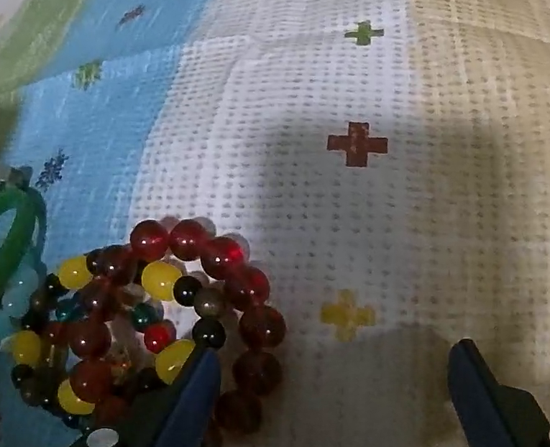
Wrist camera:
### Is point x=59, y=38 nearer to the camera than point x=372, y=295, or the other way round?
point x=372, y=295

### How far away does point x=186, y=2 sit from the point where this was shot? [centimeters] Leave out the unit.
22.5

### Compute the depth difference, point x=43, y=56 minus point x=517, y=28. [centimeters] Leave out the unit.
9.1

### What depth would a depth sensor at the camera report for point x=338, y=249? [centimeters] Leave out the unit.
13.2

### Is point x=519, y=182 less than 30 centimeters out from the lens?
yes

